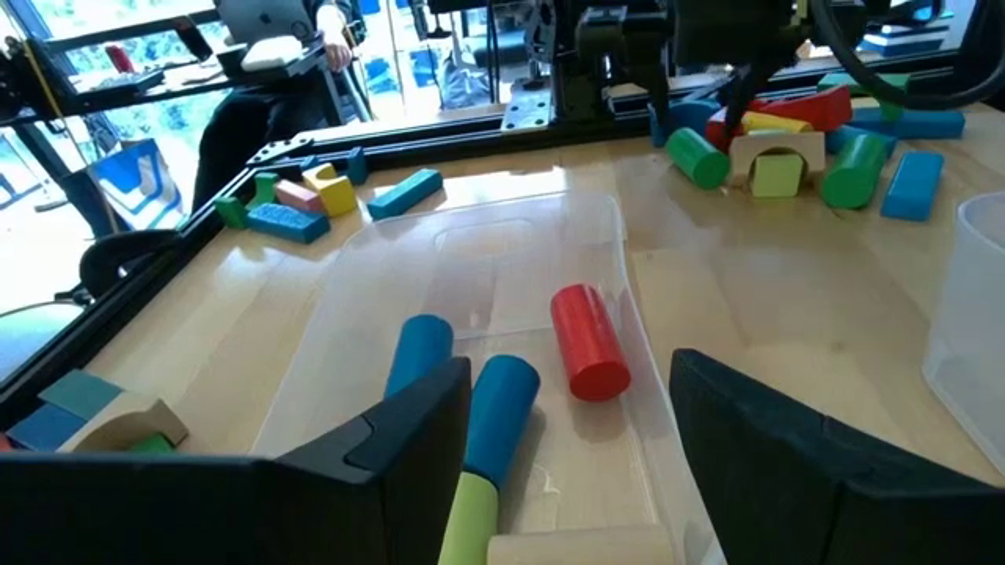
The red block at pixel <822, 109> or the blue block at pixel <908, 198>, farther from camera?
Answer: the red block
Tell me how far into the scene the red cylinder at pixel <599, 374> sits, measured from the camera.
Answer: 9.3 inches
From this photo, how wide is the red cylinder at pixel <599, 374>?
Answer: 1.1 inches
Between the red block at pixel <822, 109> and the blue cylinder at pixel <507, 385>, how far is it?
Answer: 14.2 inches
